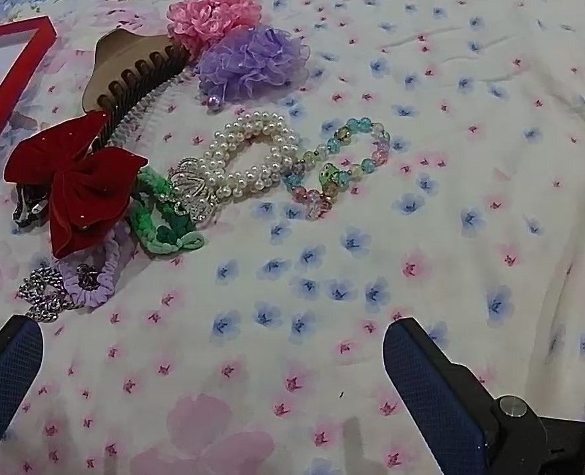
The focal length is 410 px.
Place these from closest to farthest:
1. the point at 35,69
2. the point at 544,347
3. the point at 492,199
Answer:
the point at 544,347 < the point at 492,199 < the point at 35,69

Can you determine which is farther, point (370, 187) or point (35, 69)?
point (35, 69)

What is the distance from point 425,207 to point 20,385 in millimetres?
205

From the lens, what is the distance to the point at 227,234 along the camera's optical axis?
9.06 inches

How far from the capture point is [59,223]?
8.15 inches

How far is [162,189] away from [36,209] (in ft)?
0.324

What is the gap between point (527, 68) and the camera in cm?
27.6

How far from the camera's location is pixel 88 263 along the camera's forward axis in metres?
0.227

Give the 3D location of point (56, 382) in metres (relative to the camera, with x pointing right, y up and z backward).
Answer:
(-0.129, -0.087, -0.195)

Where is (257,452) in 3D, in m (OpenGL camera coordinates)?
(-0.011, -0.097, -0.167)

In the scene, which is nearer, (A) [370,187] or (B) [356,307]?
(B) [356,307]

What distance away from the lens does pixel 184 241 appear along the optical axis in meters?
0.231

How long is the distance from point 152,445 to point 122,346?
5.8cm

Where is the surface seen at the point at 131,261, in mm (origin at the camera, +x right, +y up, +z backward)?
(-97, -16, -237)

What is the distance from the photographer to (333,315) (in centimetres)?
19.6

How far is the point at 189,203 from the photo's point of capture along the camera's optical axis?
24.2 centimetres

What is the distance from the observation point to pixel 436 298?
19.5 cm

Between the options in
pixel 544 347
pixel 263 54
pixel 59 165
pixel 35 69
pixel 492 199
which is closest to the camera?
pixel 544 347

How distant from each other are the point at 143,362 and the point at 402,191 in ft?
0.550

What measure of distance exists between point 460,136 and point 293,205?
120mm

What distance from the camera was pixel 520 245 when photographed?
20.1cm

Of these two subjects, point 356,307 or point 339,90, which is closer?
point 356,307

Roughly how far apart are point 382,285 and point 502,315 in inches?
2.59
